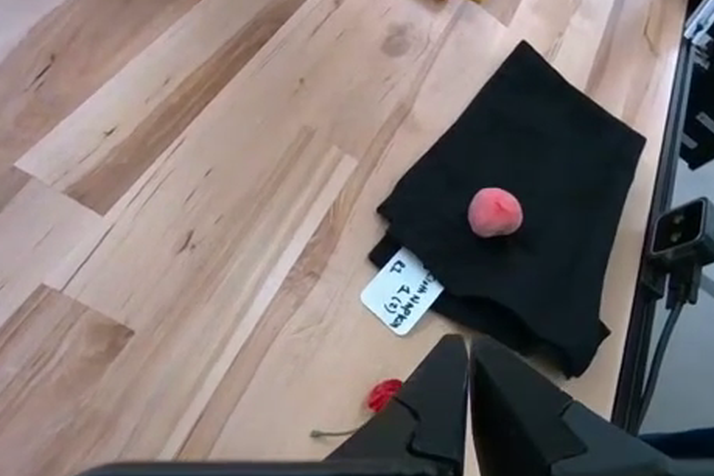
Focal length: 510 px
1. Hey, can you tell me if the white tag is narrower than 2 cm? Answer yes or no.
No.
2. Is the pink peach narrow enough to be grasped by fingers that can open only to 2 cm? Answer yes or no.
No.
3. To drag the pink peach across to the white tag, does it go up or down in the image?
down
